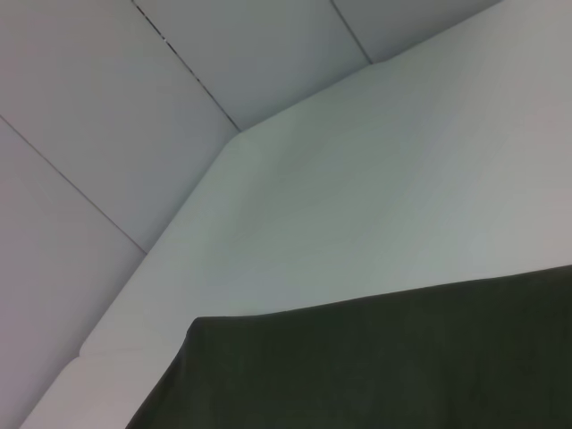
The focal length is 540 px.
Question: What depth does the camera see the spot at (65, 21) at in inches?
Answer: 39.1

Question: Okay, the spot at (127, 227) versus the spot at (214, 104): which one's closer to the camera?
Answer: spot at (127, 227)

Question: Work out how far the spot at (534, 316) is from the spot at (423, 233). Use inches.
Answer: 6.5

